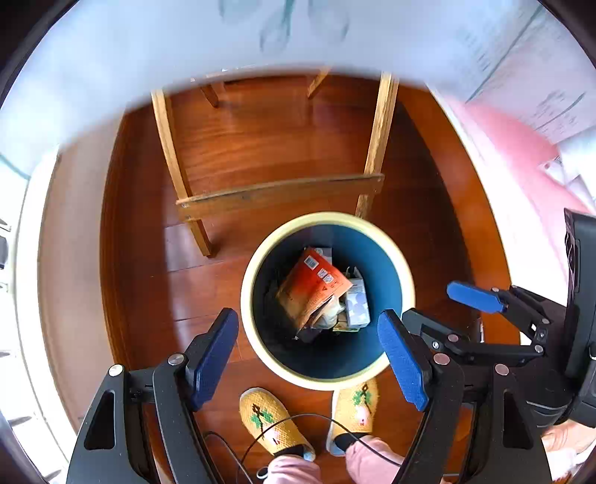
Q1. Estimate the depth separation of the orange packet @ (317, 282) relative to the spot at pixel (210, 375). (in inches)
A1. Roughly 10.7 inches.

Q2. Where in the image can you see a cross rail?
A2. (279, 196)

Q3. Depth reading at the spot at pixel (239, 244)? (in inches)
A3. It's roughly 20.8 inches from the lens.

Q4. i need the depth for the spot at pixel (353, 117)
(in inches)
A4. Depth: 25.6 inches.

